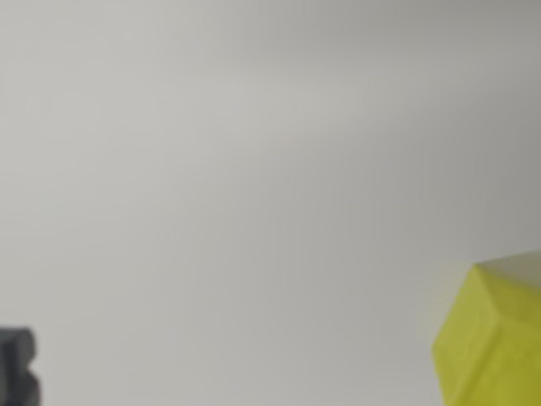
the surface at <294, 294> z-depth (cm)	36.0
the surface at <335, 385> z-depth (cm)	37.5
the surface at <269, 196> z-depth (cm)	34.4
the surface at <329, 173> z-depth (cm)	33.7
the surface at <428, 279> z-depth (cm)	35.1
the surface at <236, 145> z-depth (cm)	33.7
